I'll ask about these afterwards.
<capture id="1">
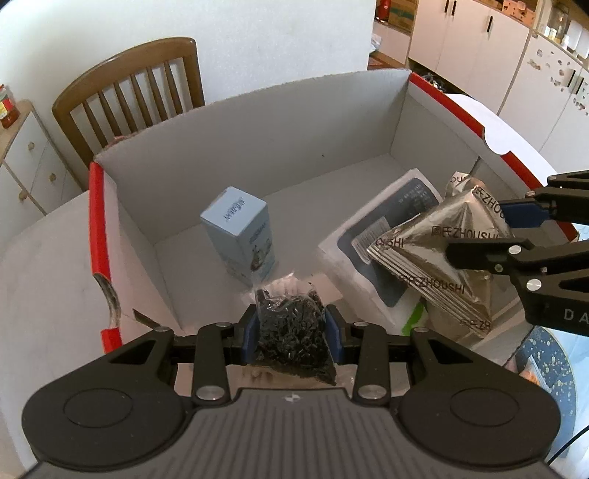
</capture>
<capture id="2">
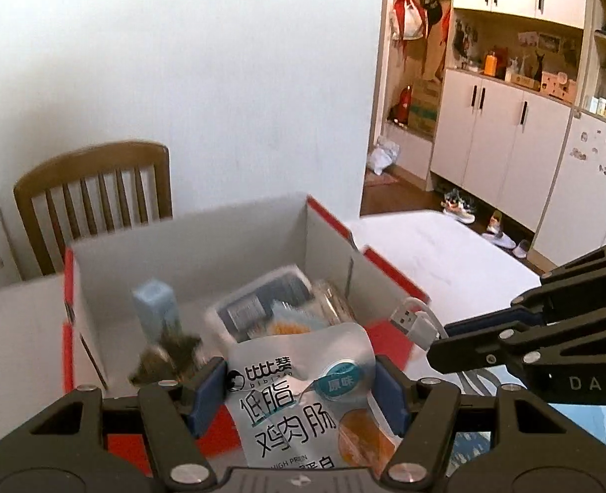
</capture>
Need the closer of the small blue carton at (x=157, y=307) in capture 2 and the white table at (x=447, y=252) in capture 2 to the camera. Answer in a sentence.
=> Of the small blue carton at (x=157, y=307) in capture 2 and the white table at (x=447, y=252) in capture 2, the lower depth value goes to the small blue carton.
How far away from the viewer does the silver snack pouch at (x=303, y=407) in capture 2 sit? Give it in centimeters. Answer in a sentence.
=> The z-distance from the camera to the silver snack pouch at (x=303, y=407) in capture 2 is 13.0 cm.
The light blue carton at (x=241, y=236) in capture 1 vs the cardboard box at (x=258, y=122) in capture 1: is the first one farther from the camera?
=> No
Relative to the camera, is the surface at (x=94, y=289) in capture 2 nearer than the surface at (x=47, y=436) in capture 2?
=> No
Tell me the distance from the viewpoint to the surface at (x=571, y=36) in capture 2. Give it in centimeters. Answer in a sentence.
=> The surface at (x=571, y=36) in capture 2 is at a depth of 150.1 cm.
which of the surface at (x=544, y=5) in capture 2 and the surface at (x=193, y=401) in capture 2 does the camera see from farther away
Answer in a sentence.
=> Ranking the surface at (x=544, y=5) in capture 2 and the surface at (x=193, y=401) in capture 2 by depth, the farther comes out as the surface at (x=544, y=5) in capture 2.
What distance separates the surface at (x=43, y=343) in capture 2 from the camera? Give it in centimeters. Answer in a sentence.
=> The estimated depth of the surface at (x=43, y=343) in capture 2 from the camera is 34.3 cm.
